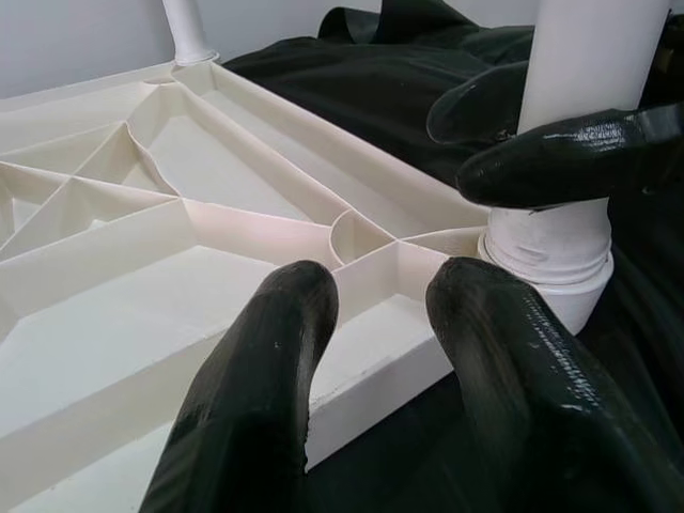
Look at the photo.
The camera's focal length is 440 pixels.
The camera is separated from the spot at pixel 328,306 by 98 millimeters.
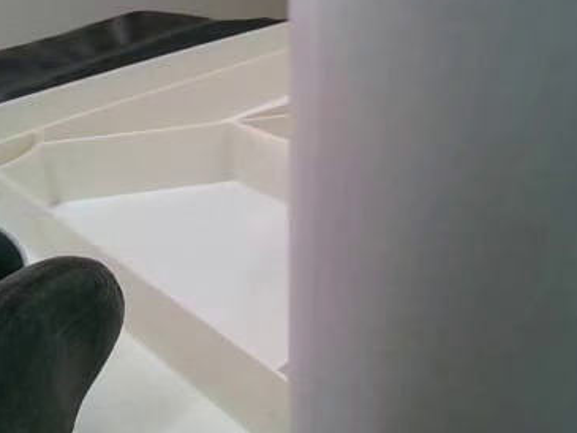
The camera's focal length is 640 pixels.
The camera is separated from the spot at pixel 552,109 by 59 millimeters.
